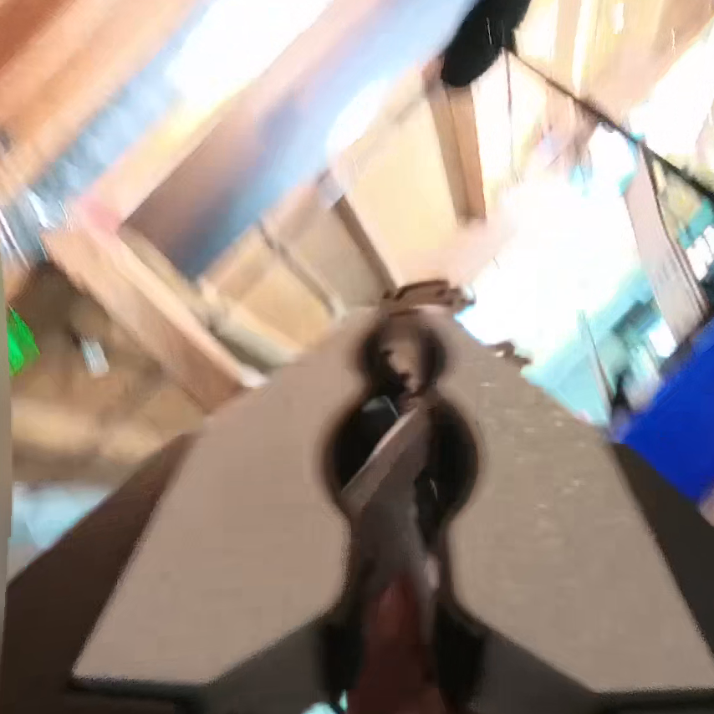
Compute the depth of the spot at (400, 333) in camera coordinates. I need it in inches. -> The camera sees the spot at (400, 333) at a depth of 4.9 in.
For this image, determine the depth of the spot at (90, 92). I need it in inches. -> Measured from the camera, the spot at (90, 92) is 91.9 in away.
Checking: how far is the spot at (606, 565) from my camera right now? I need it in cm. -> The spot at (606, 565) lies at roughly 7.4 cm from the camera.
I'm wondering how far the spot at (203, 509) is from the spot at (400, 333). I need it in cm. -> The direct distance between the spot at (400, 333) and the spot at (203, 509) works out to 5.4 cm.
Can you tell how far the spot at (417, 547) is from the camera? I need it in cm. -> The distance from the camera to the spot at (417, 547) is 21.9 cm.
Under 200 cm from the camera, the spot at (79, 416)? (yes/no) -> no
